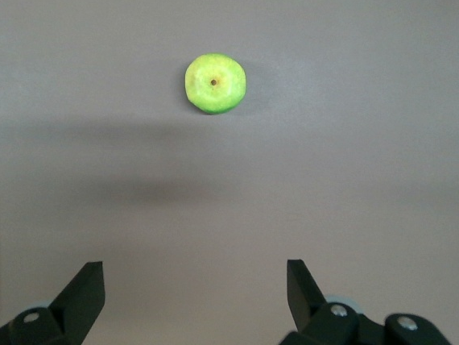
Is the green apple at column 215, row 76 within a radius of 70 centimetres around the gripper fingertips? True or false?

True.

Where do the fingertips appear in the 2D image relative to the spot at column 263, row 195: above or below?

Below.

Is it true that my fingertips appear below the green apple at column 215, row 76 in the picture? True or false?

True.

